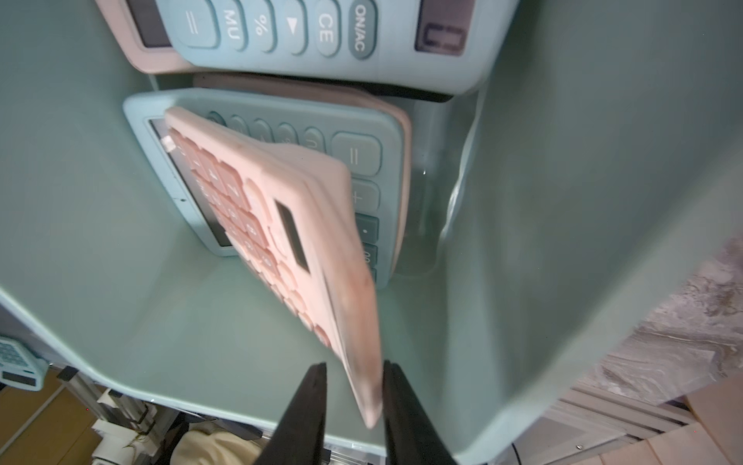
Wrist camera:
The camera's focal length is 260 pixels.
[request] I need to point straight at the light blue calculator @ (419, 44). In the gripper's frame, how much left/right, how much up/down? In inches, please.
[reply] 0.8 in to the right and 4.0 in up.
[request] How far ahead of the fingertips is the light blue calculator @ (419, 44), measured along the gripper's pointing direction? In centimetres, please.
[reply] 4.5 cm.
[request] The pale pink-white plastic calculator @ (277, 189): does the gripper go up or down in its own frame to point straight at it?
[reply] Up.
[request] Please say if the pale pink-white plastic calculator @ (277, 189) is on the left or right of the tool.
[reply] Left.
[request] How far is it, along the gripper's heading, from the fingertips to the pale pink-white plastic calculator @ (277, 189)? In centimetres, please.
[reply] 1.5 cm.
